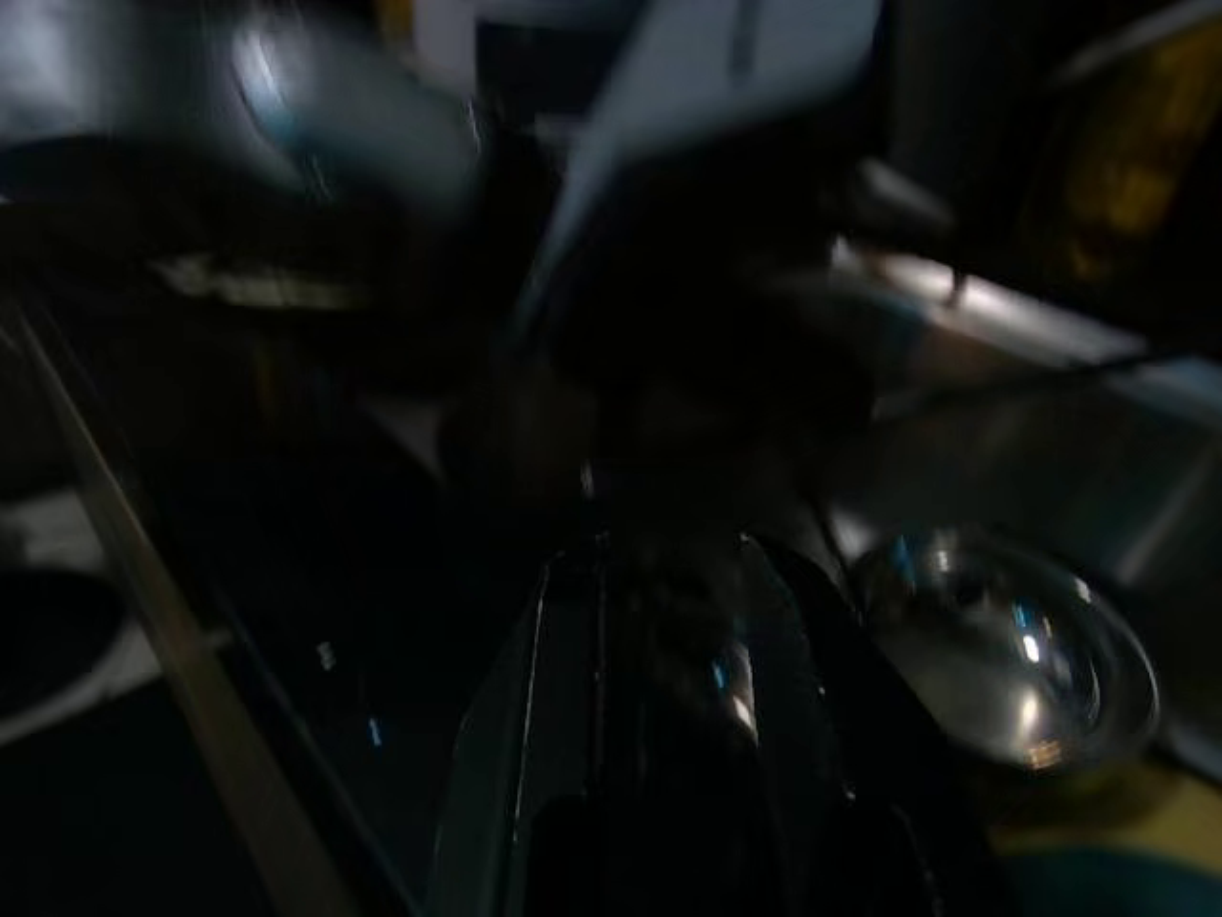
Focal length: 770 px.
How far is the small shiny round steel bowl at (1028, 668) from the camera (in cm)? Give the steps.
True size: about 15.5 cm
Edges: (924, 533), (1103, 764)
Size in the image = sqrt((1103 - 924)^2 + (764 - 533)^2) = 292 px
Distance = focal length * true size / size in the image = 770 * 15.5 / 292 = 40.9 cm
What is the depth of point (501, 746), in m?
0.07
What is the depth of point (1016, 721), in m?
0.40
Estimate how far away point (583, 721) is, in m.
0.07
